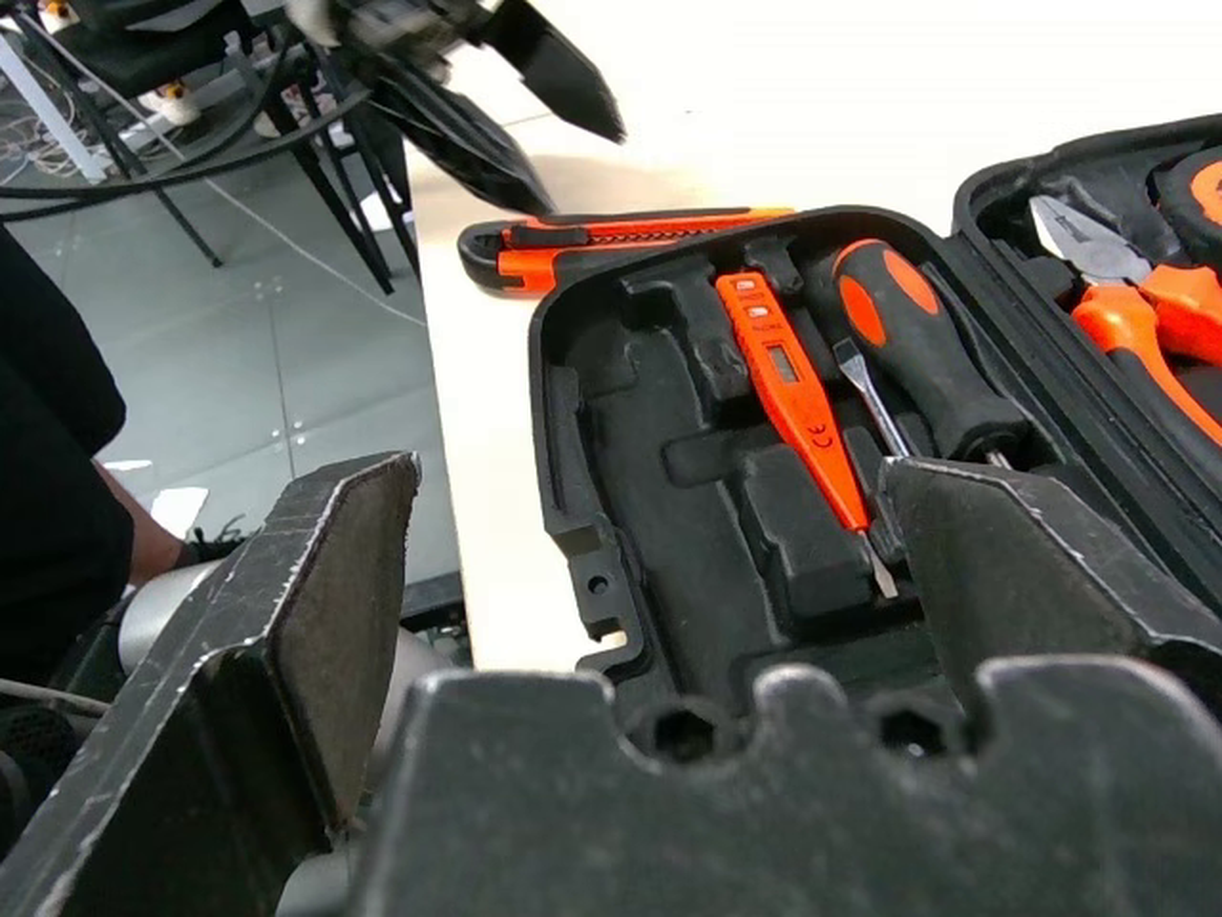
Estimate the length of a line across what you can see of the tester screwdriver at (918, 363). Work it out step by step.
True span ≈ 2.2 cm
Opposite edges: (894, 381), (958, 335)
Span in the image = sqrt((958 - 894)^2 + (381 - 335)^2) = 79 px
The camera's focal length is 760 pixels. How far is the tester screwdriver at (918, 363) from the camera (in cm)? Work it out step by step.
Distance = focal length * true span / span in the image = 760 * 2.2 / 79 = 21.2 cm
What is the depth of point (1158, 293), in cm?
22.0
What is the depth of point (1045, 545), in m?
0.068
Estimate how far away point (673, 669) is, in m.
0.184
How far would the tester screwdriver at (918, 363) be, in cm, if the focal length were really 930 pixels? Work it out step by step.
Distance = focal length * true span / span in the image = 930 * 2.2 / 79 = 25.9 cm
